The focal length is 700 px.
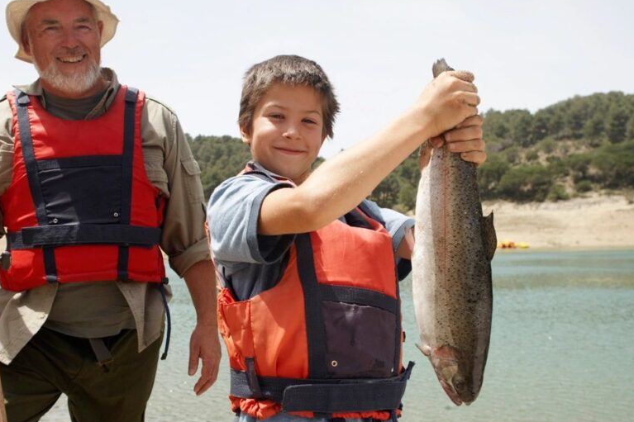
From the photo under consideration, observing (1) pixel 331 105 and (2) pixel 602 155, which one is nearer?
(1) pixel 331 105

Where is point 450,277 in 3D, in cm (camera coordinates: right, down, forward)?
(48, 24, 255)

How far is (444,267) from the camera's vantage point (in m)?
2.55

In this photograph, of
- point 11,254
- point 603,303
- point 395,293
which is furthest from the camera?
point 603,303

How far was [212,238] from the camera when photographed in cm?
252

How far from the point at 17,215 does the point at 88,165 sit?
47 cm

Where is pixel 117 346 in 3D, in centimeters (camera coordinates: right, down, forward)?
(-109, 74, 378)

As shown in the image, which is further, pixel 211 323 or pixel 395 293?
pixel 211 323

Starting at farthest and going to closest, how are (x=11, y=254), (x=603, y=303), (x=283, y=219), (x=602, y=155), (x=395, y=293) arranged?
1. (x=602, y=155)
2. (x=603, y=303)
3. (x=11, y=254)
4. (x=395, y=293)
5. (x=283, y=219)

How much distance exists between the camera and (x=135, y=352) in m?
3.86

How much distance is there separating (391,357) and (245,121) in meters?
1.12

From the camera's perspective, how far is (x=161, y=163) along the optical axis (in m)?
4.10

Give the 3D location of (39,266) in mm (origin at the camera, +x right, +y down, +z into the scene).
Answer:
(-1468, 293, 3634)

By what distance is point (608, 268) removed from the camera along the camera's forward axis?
30272 millimetres

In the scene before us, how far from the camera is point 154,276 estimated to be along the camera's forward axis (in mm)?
3918

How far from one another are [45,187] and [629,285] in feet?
72.9

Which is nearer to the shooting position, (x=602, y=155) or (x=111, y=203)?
(x=111, y=203)

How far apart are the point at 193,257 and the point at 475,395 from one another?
210 cm

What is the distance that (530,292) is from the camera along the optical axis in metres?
21.2

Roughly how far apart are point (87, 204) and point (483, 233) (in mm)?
2208

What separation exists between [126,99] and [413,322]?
11803mm

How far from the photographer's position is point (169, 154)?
4132mm

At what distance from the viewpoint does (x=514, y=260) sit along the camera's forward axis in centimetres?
3827
